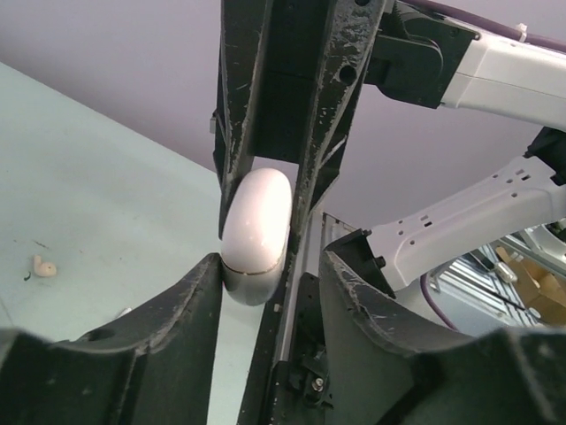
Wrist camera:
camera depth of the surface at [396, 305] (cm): 9.4
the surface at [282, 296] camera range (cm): 55.1
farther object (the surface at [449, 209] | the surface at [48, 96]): surface at [48, 96]
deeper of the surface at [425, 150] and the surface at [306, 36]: surface at [425, 150]
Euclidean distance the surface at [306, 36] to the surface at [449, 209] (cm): 28.8
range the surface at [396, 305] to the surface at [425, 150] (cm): 64.8
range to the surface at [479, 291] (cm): 84.5
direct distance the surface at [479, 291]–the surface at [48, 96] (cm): 93.7
